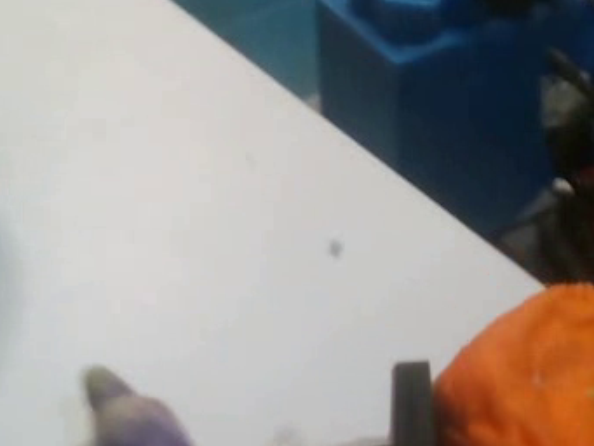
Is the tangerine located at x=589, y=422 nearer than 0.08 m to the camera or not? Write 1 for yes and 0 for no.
0
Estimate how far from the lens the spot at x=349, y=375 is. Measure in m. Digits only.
0.344
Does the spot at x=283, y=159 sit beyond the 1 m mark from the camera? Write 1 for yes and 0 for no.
0
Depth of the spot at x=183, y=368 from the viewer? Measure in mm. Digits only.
351
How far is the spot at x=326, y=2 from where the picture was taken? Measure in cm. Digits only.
103.1
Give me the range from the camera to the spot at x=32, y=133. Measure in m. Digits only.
0.455
